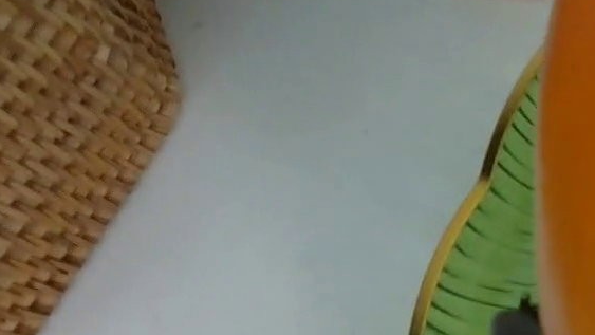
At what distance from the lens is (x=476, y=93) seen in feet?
0.901

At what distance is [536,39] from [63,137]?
5.35 inches

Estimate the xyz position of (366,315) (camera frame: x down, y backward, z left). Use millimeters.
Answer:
(40, -260, -19)

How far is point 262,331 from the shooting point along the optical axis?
26.9 cm

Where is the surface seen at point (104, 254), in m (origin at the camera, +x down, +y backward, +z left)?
(0.026, -0.297, 0.057)

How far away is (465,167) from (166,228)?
0.304 feet

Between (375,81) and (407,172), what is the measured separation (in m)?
0.036

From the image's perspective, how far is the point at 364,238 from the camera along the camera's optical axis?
27.0 cm

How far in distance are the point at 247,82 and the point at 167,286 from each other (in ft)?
0.231

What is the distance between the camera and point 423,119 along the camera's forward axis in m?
0.279

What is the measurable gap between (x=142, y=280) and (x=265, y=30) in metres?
0.091

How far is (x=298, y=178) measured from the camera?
0.289 meters

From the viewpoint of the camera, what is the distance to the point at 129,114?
0.289 metres

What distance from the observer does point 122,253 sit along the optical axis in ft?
0.968

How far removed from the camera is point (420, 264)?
0.845ft

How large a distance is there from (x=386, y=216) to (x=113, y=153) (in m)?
0.082

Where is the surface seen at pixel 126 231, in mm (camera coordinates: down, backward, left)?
(19, -298, 51)

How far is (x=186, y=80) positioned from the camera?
32.0cm
